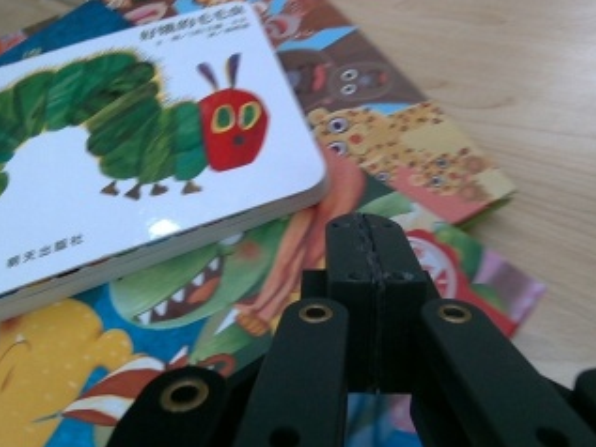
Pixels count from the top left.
The estimated depth of the point at <529, 46> from the camera is 20.5 cm.
The segment joining the point at <31, 320> and the point at <529, 46> has a length of 25.4 cm.
The point at <331, 412> has a depth from the camera of 4.8 cm.
The depth of the point at <31, 320> is 14.6 cm.
